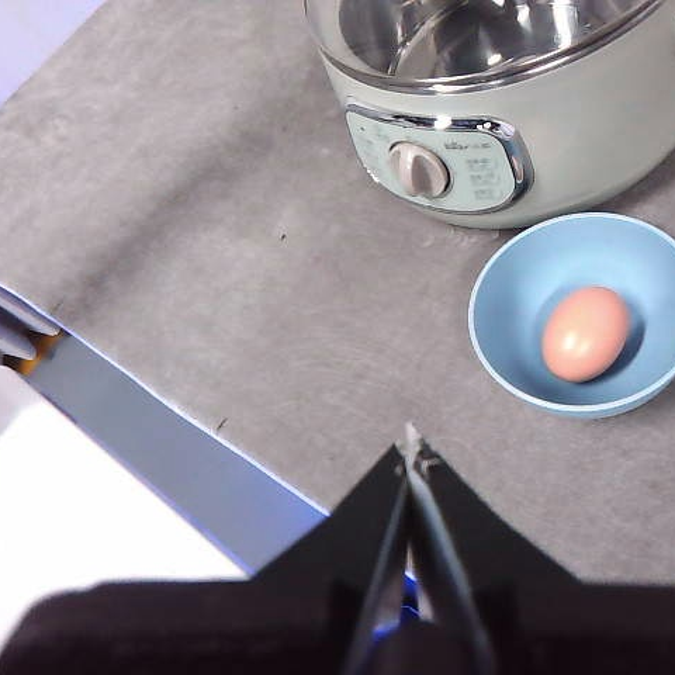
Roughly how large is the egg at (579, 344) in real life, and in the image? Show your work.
True size ~ 5.5 cm
Edges: (565, 378), (605, 288)
Size in the image = sqrt((605 - 565)**2 + (378 - 288)**2) = 98 px
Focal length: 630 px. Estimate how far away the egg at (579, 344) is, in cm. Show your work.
Depth = focal length * true size / size in the image = 630 * 5.5 / 98 = 35.4 cm
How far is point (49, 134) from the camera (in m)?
0.678
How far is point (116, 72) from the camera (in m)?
0.695
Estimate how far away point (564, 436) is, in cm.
36.1
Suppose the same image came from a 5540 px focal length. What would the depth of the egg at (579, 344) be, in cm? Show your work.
Depth = focal length * true size / size in the image = 5540 * 5.5 / 98 = 310.9 cm
